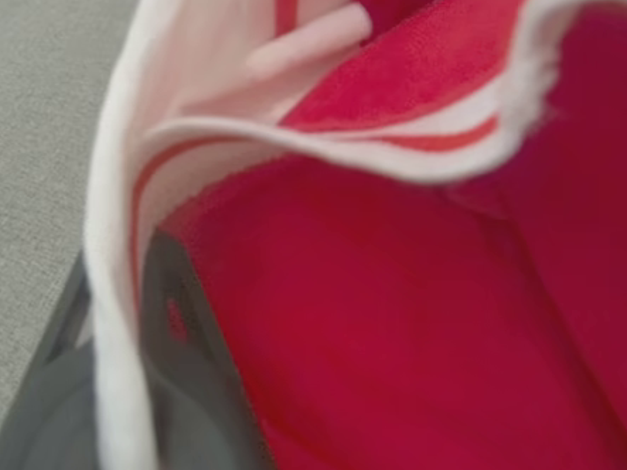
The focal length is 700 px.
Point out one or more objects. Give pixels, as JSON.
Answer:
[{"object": "cloth", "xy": [455, 244]}]

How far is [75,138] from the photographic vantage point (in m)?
0.318

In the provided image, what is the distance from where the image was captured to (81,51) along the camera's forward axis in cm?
36.9

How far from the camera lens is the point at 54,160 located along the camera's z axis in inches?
12.34

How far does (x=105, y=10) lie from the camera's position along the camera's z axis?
393 millimetres
